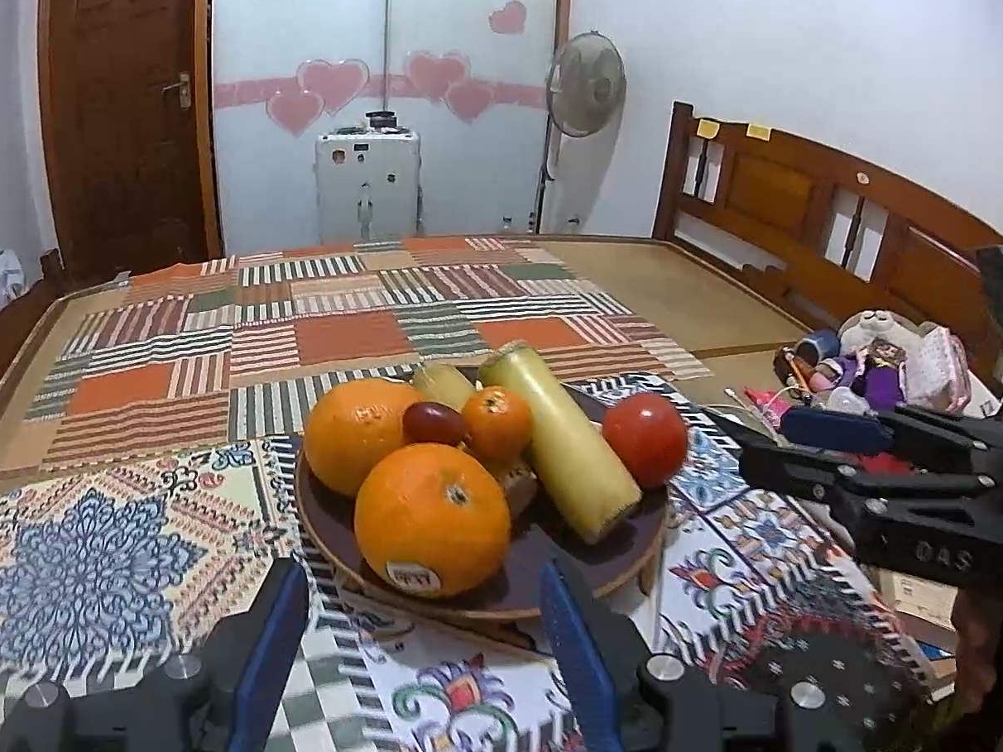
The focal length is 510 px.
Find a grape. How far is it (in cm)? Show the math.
Pixel: (432, 423)
Edges: (402, 421), (465, 425)
Apparent size = √((465 - 402)² + (425 - 421)²) = 63 px
Real size ≈ 2.7 cm
Depth = focal length · real size / apparent size = 510 · 2.7 / 63 = 21.9 cm
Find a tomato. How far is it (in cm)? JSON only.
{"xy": [645, 440], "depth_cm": 23.1}
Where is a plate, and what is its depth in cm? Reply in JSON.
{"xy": [625, 560], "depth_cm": 21.2}
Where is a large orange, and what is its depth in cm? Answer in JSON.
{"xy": [432, 519], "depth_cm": 18.0}
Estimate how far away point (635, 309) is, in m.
1.008
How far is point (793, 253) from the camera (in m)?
1.069
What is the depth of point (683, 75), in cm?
123.1
